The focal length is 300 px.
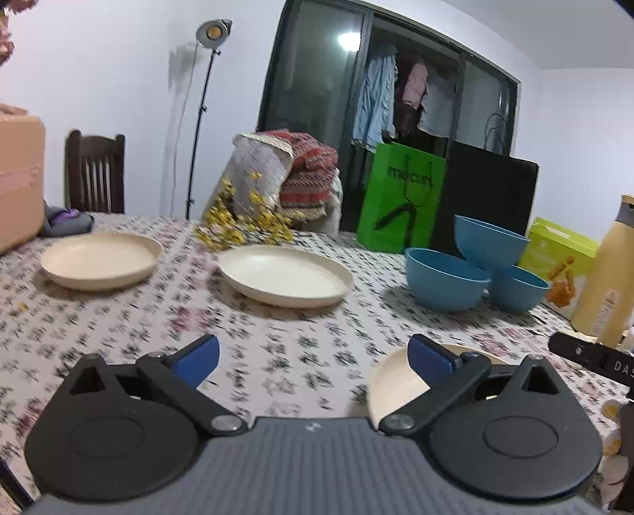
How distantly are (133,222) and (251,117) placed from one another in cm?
146.9

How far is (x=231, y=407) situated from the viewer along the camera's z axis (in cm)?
20.2

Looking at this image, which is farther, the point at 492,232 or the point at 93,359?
the point at 492,232

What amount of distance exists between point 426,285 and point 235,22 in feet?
7.05

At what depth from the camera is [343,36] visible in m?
1.81

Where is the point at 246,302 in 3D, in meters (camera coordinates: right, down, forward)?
(-0.086, 0.049, 0.372)

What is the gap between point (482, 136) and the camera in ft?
7.68

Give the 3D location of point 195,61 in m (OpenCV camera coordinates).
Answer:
(-0.753, -1.283, 1.451)

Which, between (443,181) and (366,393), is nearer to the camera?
(366,393)

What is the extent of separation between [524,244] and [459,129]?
2.39 metres

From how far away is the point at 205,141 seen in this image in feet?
5.61

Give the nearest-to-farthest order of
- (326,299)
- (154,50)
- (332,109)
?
1. (326,299)
2. (154,50)
3. (332,109)

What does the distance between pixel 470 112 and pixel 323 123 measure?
1.45 metres

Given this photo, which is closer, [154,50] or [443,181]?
[443,181]

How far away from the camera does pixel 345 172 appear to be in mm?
2205

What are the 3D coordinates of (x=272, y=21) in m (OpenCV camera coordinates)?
(-0.295, -1.729, 1.575)

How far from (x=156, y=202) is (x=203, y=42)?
1063 mm

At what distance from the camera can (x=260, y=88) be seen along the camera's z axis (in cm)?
173.3

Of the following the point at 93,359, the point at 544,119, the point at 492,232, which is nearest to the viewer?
the point at 93,359

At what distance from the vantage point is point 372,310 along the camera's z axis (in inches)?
16.26

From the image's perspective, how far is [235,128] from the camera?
176.5 cm

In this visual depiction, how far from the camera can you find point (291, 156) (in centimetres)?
110.3

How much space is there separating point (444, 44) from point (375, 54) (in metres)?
0.72
